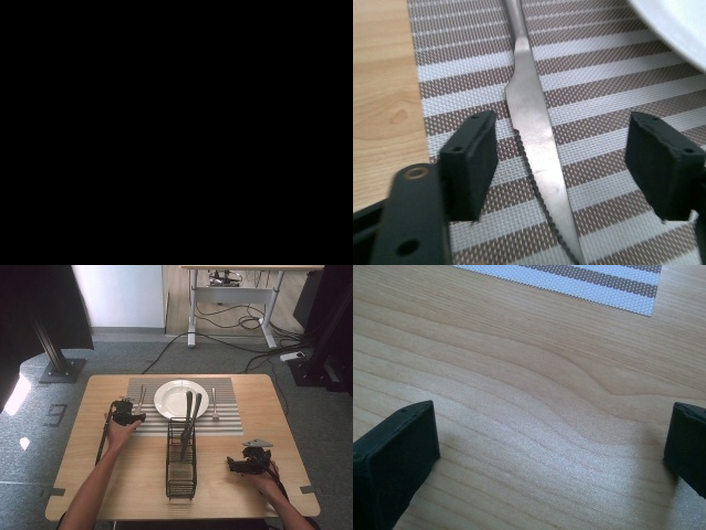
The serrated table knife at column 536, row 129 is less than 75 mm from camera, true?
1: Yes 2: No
2: No
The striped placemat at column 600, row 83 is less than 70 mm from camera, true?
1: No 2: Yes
1: No
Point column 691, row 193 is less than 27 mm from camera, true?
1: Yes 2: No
2: No
